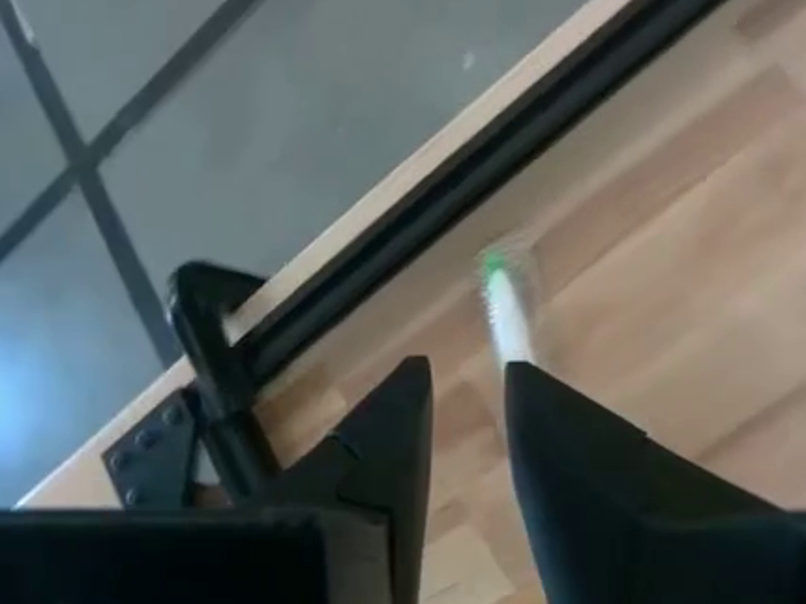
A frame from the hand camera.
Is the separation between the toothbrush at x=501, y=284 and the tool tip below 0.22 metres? Yep
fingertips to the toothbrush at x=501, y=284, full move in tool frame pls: Right: 0.028 metres / down: 0.037 metres / forward: 0.150 metres
